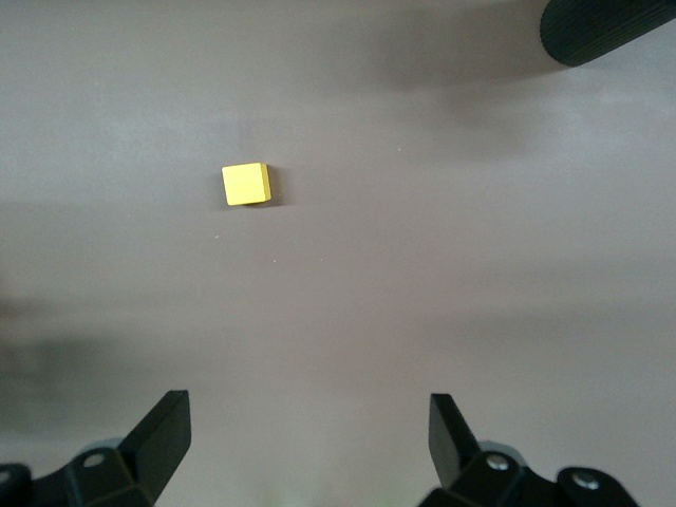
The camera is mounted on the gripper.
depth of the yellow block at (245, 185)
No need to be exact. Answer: around 527 millimeters
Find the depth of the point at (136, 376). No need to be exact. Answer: around 633 millimeters
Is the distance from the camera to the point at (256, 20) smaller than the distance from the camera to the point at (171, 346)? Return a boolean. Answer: true
